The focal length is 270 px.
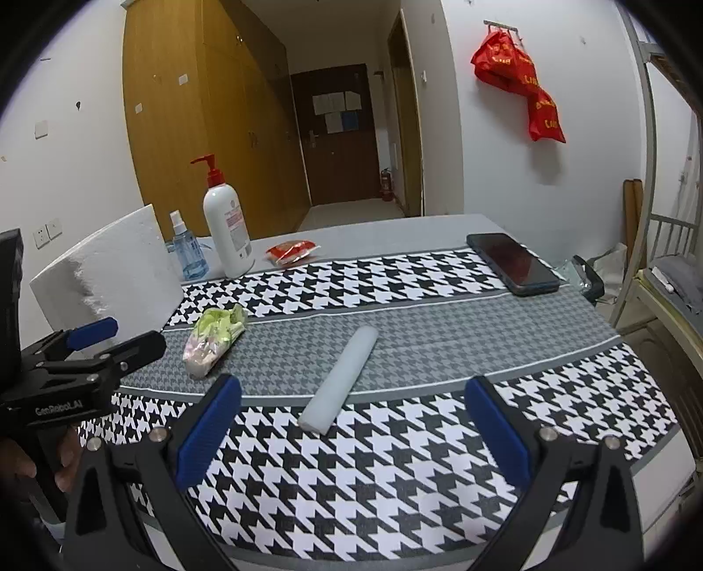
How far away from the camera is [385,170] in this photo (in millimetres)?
3419

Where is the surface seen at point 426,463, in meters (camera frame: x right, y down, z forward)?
(0.047, 0.104, 0.143)

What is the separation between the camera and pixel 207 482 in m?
0.138

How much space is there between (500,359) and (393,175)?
3.509 m

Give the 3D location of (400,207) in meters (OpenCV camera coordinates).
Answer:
(0.609, -1.141, 3.192)

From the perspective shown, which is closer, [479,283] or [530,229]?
[479,283]

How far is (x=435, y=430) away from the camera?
0.162 m

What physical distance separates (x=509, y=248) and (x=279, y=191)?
2.401 meters

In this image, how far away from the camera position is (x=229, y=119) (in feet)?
4.315

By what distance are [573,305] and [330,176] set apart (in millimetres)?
3799

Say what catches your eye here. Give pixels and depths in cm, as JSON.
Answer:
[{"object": "houndstooth cloth", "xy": [396, 461], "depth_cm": 14.8}, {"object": "pale foam roll", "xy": [341, 381], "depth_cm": 19.8}, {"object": "blue spray bottle", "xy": [187, 248], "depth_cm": 40.5}, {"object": "dark phone", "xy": [512, 264], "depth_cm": 30.6}]

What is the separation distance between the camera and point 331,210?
3.482m

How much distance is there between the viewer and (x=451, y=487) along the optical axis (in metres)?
0.125

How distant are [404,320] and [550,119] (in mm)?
1391

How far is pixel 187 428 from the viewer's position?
0.068 meters

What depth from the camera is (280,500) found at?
0.131 meters

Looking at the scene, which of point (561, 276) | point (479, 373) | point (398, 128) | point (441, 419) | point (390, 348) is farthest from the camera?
point (398, 128)

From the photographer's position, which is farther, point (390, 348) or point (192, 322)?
point (192, 322)
